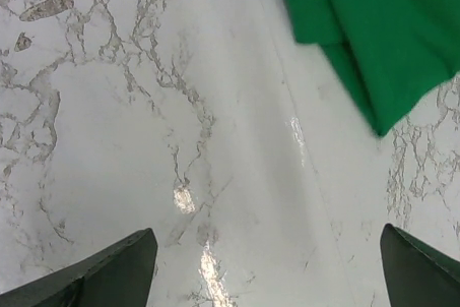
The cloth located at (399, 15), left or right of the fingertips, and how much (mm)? 83 mm right
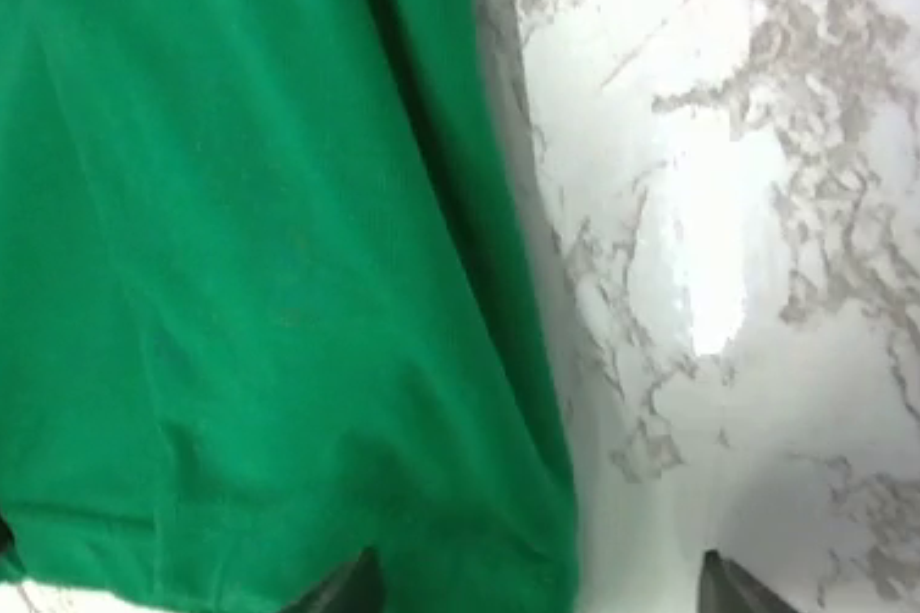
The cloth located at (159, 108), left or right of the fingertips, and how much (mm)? 66 mm left
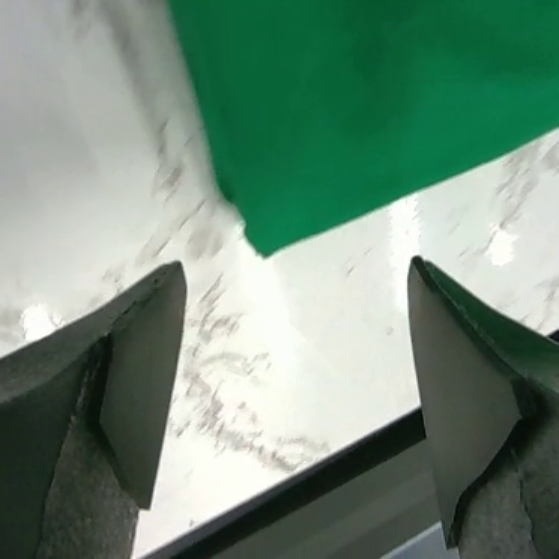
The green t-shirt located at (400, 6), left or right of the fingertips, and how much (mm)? 28 mm right
